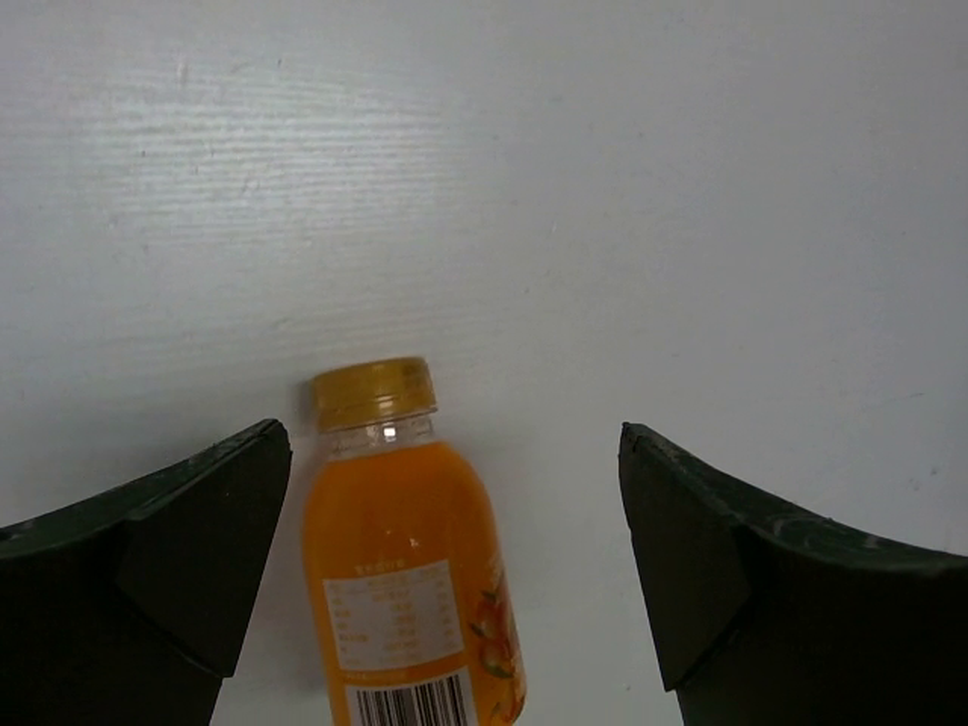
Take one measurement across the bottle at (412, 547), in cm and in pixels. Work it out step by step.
Real span ≈ 5.8 cm
Edges: (304, 568), (494, 532)
Span in the image = √((494 - 304)² + (568 - 532)²) = 193 px
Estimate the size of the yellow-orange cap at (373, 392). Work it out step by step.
Real span ≈ 3.6 cm
Edges: (317, 403), (431, 381)
Span in the image = √((431 - 317)² + (403 - 381)²) = 116 px
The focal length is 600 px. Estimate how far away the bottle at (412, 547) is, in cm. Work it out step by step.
Depth = focal length × real span / span in the image = 600 × 5.8 / 193 = 18.0 cm
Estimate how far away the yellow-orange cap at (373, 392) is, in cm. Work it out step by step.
Depth = focal length × real span / span in the image = 600 × 3.6 / 116 = 18.6 cm
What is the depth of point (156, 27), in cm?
17.9
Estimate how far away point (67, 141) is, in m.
0.174
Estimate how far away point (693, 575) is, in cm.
9.8
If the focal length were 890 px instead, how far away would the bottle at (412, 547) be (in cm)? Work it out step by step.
Depth = focal length × real span / span in the image = 890 × 5.8 / 193 = 26.7 cm
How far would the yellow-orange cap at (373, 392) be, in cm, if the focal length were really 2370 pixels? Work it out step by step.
Depth = focal length × real span / span in the image = 2370 × 3.6 / 116 = 73.6 cm
